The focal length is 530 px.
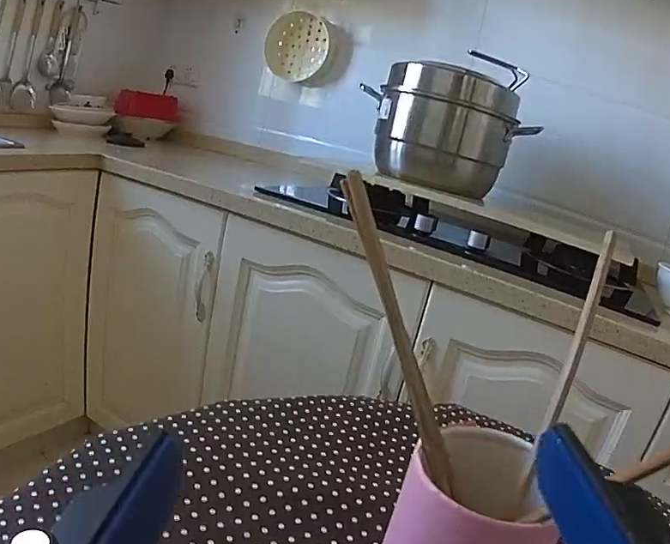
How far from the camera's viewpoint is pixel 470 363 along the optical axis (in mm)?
781

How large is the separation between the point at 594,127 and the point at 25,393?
1519 mm

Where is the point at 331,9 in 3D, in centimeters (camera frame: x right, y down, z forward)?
(-1.6, -77.4, 142.6)

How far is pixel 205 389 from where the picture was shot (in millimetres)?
1059

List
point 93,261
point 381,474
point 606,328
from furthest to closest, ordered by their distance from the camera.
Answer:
1. point 93,261
2. point 606,328
3. point 381,474

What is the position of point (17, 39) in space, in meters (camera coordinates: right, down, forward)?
(-0.965, -0.713, 1.278)

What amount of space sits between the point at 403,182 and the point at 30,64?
48.46 inches

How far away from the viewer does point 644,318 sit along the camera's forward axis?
707mm

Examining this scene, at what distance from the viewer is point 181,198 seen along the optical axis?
1.01 meters

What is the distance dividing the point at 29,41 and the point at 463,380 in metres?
1.54

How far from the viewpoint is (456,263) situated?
784 mm

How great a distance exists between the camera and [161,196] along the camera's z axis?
3.418ft

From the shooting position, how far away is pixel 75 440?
1.24 m

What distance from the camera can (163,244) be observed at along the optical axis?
1.06 m

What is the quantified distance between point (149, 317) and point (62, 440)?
482 mm

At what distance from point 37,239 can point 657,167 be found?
142.8cm

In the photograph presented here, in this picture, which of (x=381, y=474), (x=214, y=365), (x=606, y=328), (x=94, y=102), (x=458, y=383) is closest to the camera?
(x=381, y=474)

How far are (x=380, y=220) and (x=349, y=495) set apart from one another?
689 millimetres

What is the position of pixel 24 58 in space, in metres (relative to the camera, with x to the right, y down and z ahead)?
(-0.957, -0.662, 1.325)

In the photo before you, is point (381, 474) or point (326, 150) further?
point (326, 150)

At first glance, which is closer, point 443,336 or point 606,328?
point 606,328

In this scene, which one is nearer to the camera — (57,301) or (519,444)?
(519,444)

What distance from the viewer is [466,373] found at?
78.6cm
